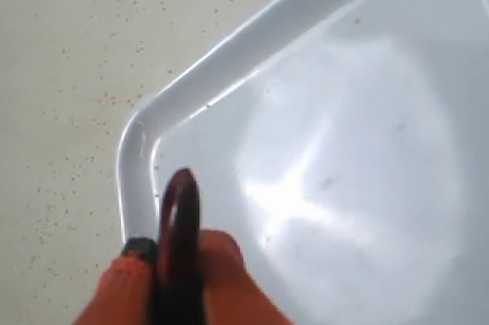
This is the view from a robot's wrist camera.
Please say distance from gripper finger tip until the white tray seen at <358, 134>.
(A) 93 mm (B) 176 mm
(A)
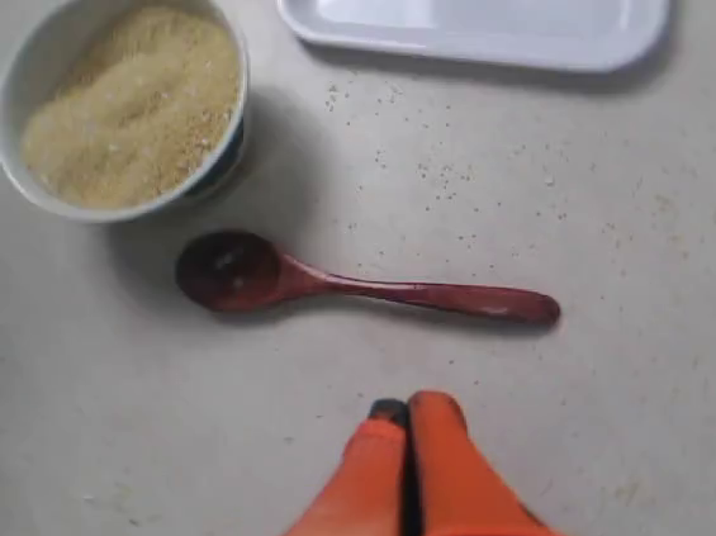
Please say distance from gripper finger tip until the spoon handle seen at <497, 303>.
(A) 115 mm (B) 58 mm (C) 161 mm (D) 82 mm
(C)
